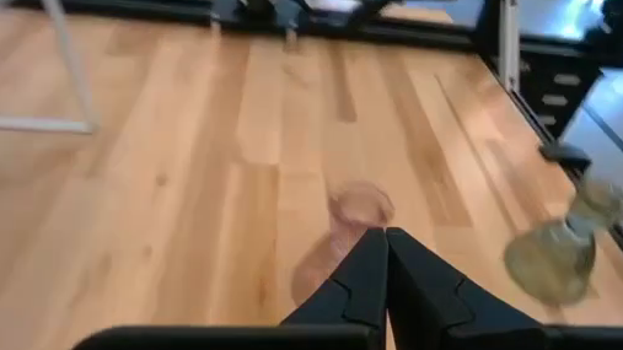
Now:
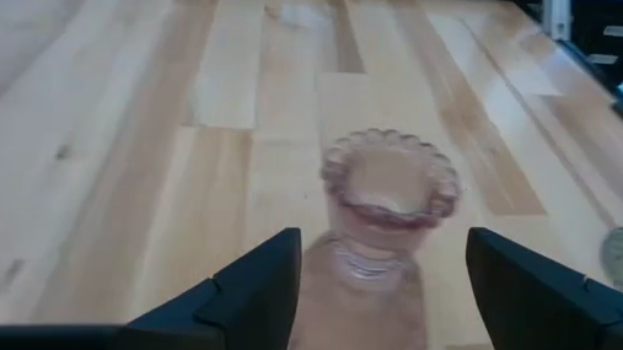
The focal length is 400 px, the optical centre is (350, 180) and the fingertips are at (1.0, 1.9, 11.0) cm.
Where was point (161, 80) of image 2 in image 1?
[214, 127]
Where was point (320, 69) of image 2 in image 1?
[324, 118]
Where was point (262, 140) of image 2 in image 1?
[286, 173]
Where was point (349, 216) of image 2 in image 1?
[340, 225]
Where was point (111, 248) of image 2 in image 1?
[199, 244]
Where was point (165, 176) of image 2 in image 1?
[225, 197]
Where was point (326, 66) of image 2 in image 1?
[329, 116]
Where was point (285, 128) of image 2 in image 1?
[301, 164]
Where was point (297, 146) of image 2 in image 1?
[309, 177]
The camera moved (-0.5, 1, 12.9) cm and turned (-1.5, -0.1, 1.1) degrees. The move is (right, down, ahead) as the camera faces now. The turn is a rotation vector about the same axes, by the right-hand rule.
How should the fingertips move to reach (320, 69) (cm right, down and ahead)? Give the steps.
In image 1: (324, 118)
Lens distortion: small
Without the rotation = (324, 118) rotated by (1.5, 0.1, -1.1) degrees = (323, 108)
Parallax in y = 108 - 69 = 39 px
Pixels from centre = 108 - 180 = -72 px
Depth = (focal length · move down - pixels from centre · move ahead) / parallax = (400 · 1 - (-72) · 12.9) / 39 = (400 - (-928.8)) / 39 = 1328.8 / 39 = 34.1 cm
Right of the camera = (x - centre x) · depth / focal length = (320 - 350) · 34.1 / 400 = -2.6 cm
Down from the camera = (y - centre y) · depth / focal length = (69 - 180) · 34.1 / 400 = -9.5 cm
From the fingertips = (right, down, depth) - fingertips = (-2.6, -9.5, 34.1) - (1.0, 1.9, 11.0) = (-3.6, -11.4, 23.1) cm
Between the fingers? no
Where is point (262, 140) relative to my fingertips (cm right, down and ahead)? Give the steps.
In image 1: (286, 173)
Lens distortion: small
Without the rotation = (286, 173) rotated by (1.5, 0.1, -1.1) degrees = (286, 164)
Parallax in x = 286 - 262 = 24 px
Pixels from centre = 286 - 350 = -64 px
Depth = (focal length · move right - pixels from centre · move ahead) / parallax = (400 · (-0.5) - (-64) · 12.9) / 24 = (-200 - (-825.6)) / 24 = 625.6 / 24 = 26.1 cm
Right of the camera = (x - centre x) · depth / focal length = (262 - 350) · 26.1 / 400 = -5.7 cm
Down from the camera = (y - centre y) · depth / focal length = (140 - 180) · 26.1 / 400 = -2.6 cm
From the fingertips = (right, down, depth) - fingertips = (-5.7, -2.6, 26.1) - (1.0, 1.9, 11.0) = (-6.7, -4.5, 15.1) cm
Between the fingers? no
